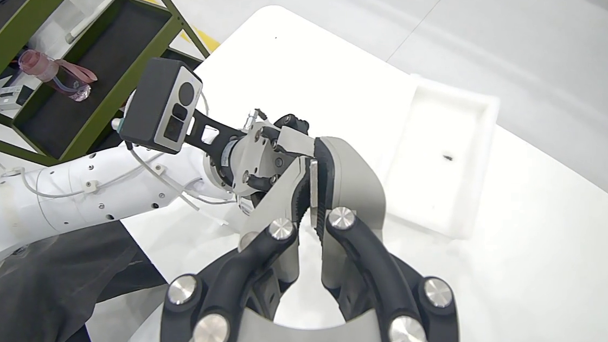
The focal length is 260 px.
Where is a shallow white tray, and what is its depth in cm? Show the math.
Position in the image: (471, 118)
Edge pixels: (395, 146), (486, 170)
Apparent size = √((486 − 395)² + (170 − 146)²) = 94 px
Physical size ≈ 15.3 cm
Distance = focal length × physical size / apparent size = 260 × 15.3 / 94 = 42.3 cm
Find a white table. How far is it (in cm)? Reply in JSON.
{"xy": [552, 233], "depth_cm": 39.1}
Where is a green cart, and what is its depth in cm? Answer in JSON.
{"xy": [90, 70], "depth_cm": 88.2}
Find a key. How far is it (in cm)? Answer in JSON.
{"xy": [314, 187], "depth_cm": 11.6}
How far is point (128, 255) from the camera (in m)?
0.66
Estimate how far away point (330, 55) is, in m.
0.57
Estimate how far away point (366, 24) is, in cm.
138.0
